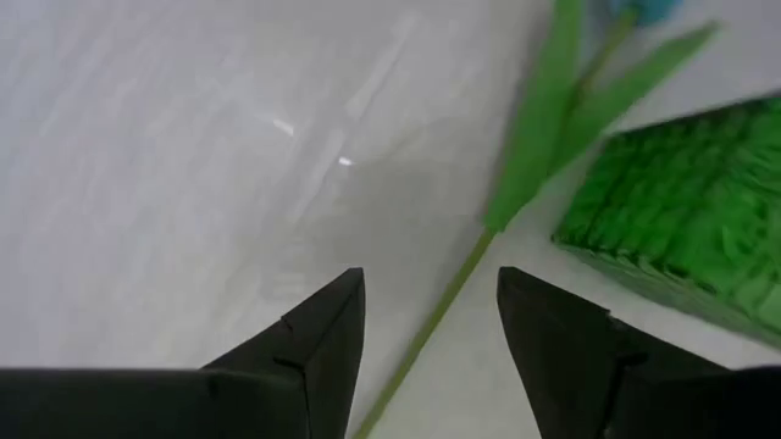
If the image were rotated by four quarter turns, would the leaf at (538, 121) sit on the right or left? right
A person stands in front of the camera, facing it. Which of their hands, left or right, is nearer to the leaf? left
